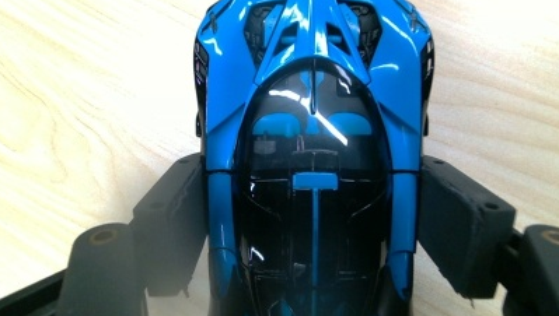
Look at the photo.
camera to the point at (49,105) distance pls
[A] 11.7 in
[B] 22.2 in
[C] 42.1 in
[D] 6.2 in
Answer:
D
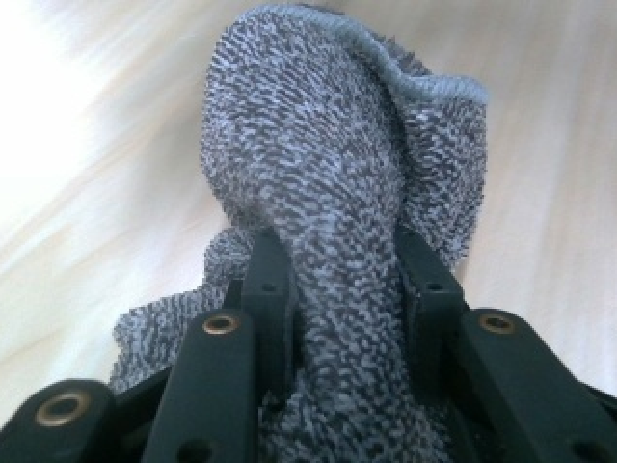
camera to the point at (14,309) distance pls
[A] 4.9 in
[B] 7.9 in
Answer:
A
